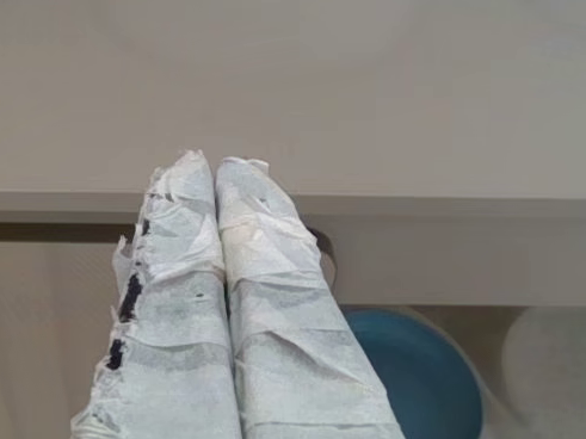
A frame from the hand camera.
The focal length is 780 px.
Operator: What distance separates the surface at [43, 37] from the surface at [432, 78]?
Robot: Around 25.4 centimetres.
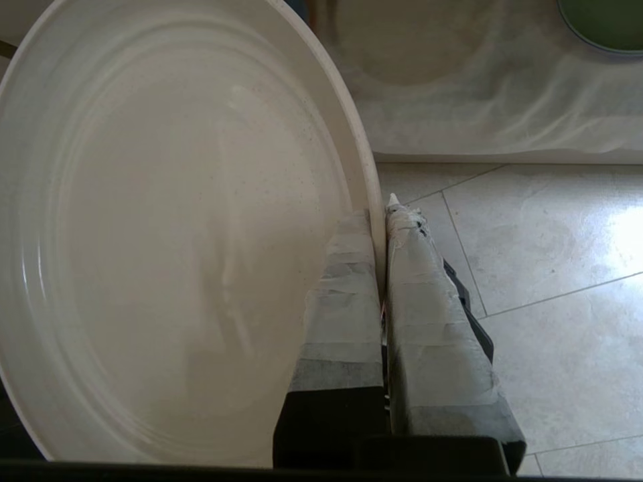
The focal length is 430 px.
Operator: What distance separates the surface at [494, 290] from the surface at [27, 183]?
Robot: Around 98.4 centimetres.
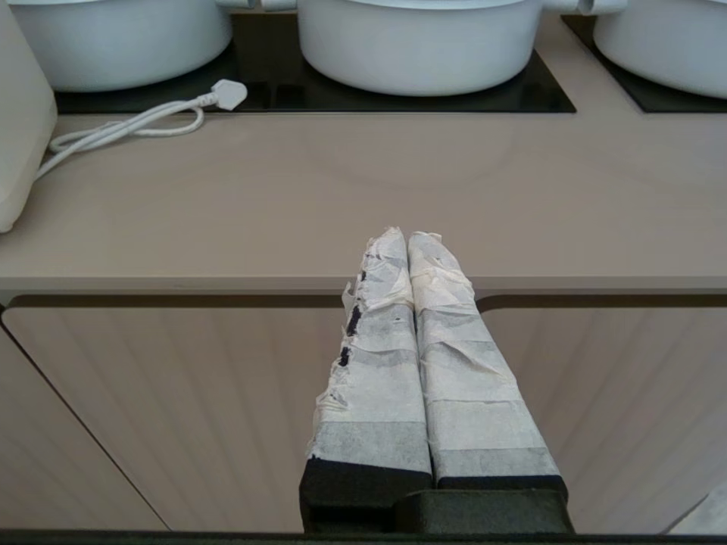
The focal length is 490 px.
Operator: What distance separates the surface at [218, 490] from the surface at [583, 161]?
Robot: Around 62.3 centimetres.
